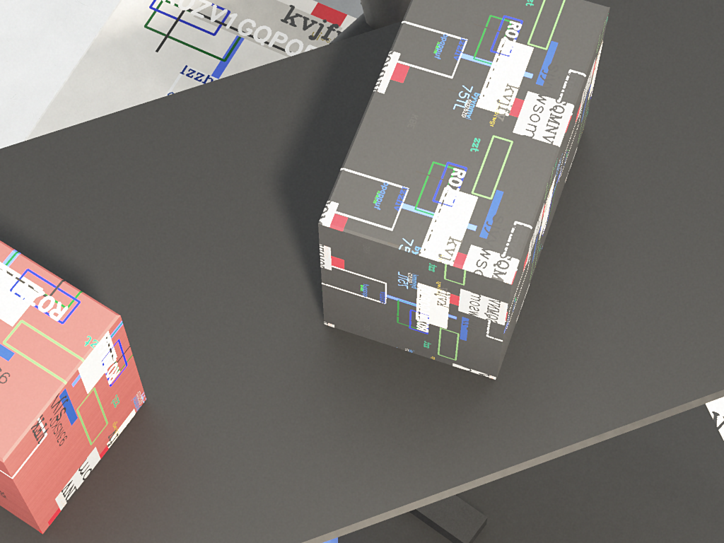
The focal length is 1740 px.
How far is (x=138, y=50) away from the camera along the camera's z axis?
104.9 cm

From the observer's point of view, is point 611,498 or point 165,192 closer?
point 165,192

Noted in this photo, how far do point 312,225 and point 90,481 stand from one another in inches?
5.05

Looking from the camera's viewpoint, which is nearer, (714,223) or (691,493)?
(714,223)

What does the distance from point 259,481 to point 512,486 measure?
32.4cm

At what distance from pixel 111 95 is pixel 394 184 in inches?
19.37

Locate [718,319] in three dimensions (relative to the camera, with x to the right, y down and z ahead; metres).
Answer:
(0.132, 0.018, 0.642)

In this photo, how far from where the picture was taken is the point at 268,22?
3.469ft

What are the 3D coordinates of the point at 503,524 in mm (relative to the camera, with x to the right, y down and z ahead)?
(74, 132, 907)

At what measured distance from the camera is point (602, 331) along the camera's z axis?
0.64 meters

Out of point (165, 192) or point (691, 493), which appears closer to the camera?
point (165, 192)

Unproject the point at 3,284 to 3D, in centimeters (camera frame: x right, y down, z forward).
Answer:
(-11.7, 0.4, 56.8)

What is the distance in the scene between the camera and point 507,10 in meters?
0.61

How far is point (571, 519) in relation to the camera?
90.8cm

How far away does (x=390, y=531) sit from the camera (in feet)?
2.97

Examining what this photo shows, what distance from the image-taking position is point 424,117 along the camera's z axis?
1.927 ft

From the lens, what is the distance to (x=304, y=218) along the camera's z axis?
2.172ft

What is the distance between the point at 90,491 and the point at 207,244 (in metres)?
0.10

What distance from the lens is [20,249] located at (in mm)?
657

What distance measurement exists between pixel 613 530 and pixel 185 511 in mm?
355

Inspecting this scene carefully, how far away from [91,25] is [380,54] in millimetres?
1477
